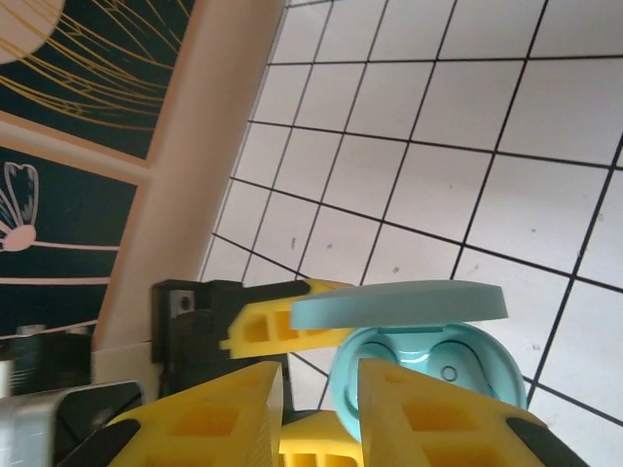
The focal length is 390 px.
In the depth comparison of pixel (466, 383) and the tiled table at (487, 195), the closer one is pixel (466, 383).
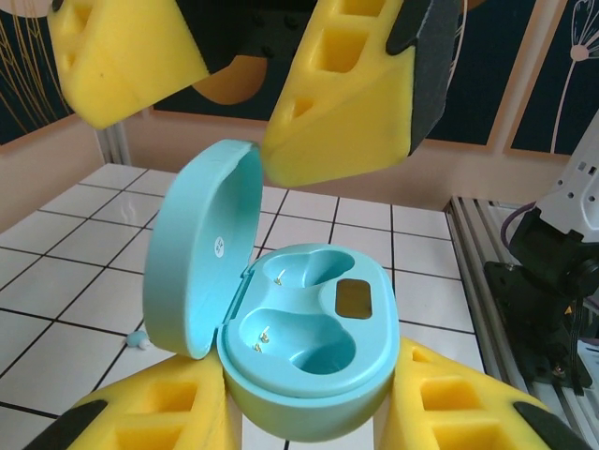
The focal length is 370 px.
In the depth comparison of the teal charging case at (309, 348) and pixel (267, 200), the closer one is the teal charging case at (309, 348).
